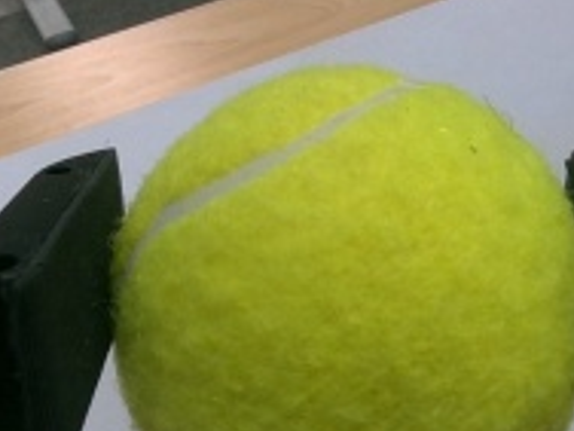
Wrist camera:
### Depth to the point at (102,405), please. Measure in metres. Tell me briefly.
The point at (102,405) sits 0.257 m from the camera.

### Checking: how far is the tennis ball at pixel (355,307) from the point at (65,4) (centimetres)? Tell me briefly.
Straight-line distance, the tennis ball at pixel (355,307) to the point at (65,4): 174.4 cm.

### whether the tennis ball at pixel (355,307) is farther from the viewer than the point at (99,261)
No.

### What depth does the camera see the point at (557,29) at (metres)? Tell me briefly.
From the viewpoint of this photo, the point at (557,29) is 0.420 m away.

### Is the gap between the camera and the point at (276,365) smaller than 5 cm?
No.

